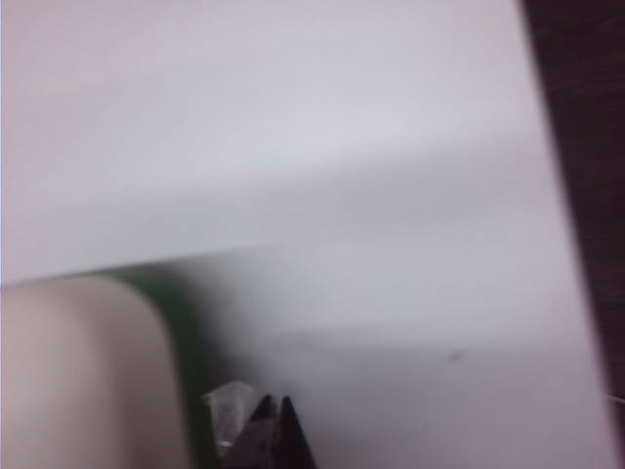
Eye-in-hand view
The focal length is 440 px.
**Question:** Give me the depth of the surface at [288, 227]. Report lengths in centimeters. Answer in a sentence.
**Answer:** The surface at [288, 227] has a depth from the camera of 14.1 centimeters.

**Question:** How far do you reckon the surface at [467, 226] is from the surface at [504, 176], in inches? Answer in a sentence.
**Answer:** The actual distance between the surface at [467, 226] and the surface at [504, 176] is close to 0.7 inches.

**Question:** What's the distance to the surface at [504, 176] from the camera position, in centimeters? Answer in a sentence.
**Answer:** The distance from the camera to the surface at [504, 176] is 12.8 centimeters.

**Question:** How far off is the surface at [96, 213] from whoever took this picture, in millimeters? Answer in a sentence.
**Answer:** The surface at [96, 213] is at a depth of 155 millimeters.

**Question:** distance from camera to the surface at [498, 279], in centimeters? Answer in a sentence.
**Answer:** The estimated depth of the surface at [498, 279] from the camera is 12.9 centimeters.

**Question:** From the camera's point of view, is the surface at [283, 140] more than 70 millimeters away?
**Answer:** yes

